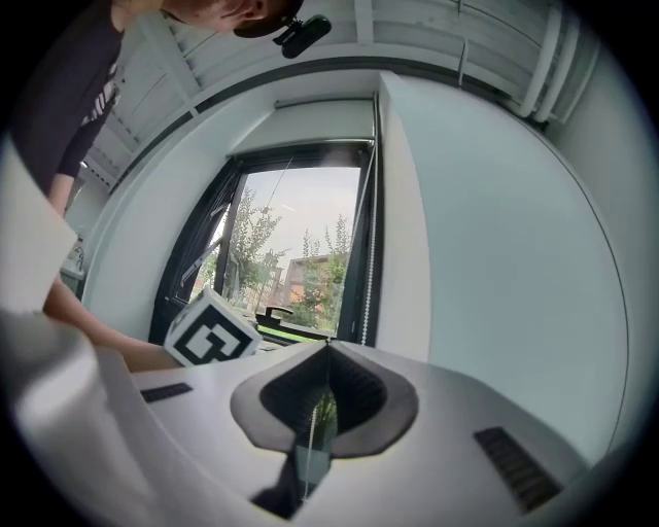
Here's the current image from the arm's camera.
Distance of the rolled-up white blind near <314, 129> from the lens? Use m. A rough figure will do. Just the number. 0.62
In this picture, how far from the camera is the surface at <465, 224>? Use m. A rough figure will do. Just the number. 0.11
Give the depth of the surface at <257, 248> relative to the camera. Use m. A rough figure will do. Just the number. 0.65
